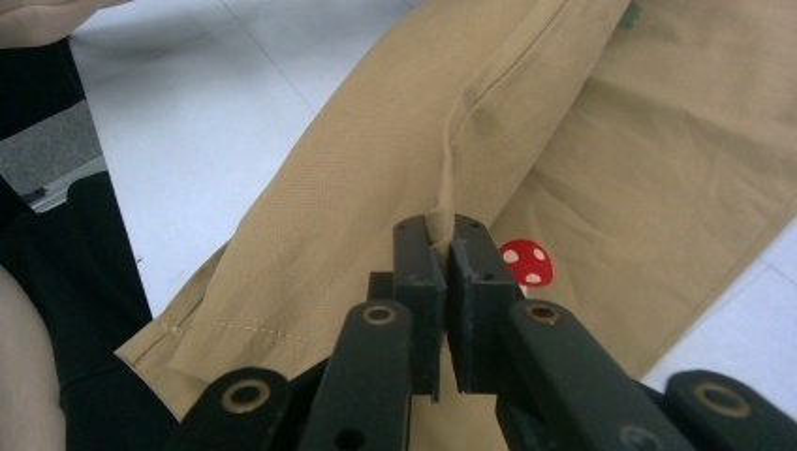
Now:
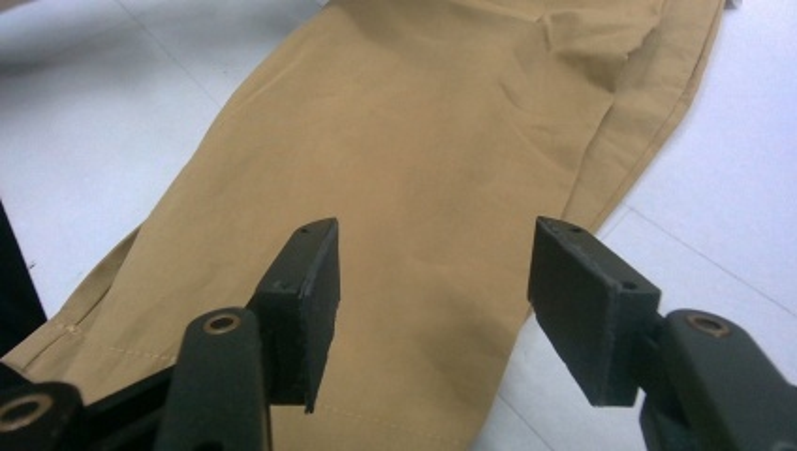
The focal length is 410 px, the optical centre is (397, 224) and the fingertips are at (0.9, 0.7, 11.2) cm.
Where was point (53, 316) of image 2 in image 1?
[158, 316]
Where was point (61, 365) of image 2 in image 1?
[165, 361]
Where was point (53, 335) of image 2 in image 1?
[158, 334]
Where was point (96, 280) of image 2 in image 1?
[197, 283]
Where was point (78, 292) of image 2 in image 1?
[180, 295]
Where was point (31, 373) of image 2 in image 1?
[139, 367]
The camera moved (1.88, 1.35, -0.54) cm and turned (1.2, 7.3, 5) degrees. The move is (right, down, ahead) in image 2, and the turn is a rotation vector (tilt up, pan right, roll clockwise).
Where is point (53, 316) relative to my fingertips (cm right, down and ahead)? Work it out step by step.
Match in image 1: (158, 316)
Lens distortion: small
With the camera's turn undone = (158, 316) rotated by (-1.2, -7.3, -5) degrees = (91, 359)
Disparity in y = 359 − 316 = 43 px
Pixels from centre = 359 − 224 = 135 px
Depth = (focal length × move down − pixels from centre × move ahead) / disparity = (410 × 1.35 − 135 × (-0.54)) / 43 = (553.5 − (-72.9)) / 43 = 626.4 / 43 = 14.6 cm
Right of the camera ≈ -12.4 cm
Down from the camera ≈ 3.3 cm
From the fingertips = (right, down, depth) − fingertips = (-12.4, 3.3, 14.6) − (0.9, 0.7, 11.2) = (-13.3, 2.6, 3.4) cm
Between the fingers? no
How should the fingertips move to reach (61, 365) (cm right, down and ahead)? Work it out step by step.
Match in image 1: (165, 361)
Lens distortion: small
With the camera's turn undone = (165, 361) rotated by (-1.2, -7.3, -5) degrees = (103, 407)
Disparity in x = 103 − 61 = 42 px
Pixels from centre = 103 − 397 = -294 px
Depth = (focal length × move right − pixels from centre × move ahead) / disparity = (410 × 1.88 − (-294) × (-0.54)) / 42 = (770.8 − 158.76) / 42 = 612.04 / 42 = 14.6 cm
Right of the camera ≈ -12.1 cm
Down from the camera ≈ 5.1 cm
From the fingertips = (right, down, depth) − fingertips = (-12.1, 5.1, 14.6) − (0.9, 0.7, 11.2) = (-13.0, 4.4, 3.4) cm
Between the fingers? no
